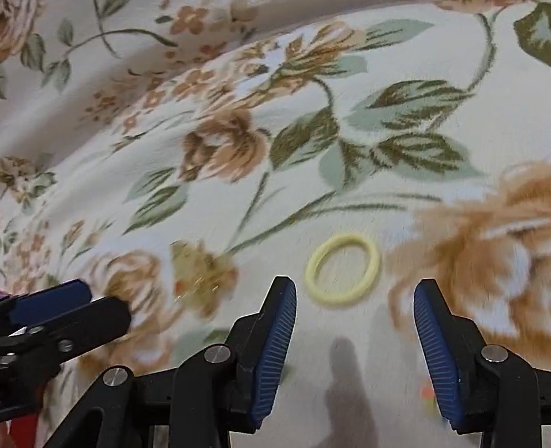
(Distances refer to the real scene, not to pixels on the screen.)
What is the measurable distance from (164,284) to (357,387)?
144 mm

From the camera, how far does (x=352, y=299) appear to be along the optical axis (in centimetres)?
16.5

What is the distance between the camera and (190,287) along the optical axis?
0.22m

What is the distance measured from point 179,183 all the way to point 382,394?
0.716 ft

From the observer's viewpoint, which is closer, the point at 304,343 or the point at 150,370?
the point at 304,343

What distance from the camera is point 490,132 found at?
175mm

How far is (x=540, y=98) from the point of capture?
0.547 feet

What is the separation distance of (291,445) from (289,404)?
0.79 inches

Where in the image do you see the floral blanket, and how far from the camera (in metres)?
[460,99], 0.195 metres

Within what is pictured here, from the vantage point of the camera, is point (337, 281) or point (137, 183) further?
point (137, 183)

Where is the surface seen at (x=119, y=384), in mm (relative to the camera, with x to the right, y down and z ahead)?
(-39, 38, 74)

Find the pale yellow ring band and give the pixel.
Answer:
(343, 270)

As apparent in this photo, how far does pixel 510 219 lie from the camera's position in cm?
14.4

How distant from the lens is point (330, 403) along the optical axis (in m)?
0.14

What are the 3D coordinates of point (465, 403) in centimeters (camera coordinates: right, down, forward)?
(3.9, 4.1, 6.2)

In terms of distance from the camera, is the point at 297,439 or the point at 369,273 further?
the point at 369,273

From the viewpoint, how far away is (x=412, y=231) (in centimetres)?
16.8

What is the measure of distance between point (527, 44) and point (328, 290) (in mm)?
223

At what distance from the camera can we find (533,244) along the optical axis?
0.13m
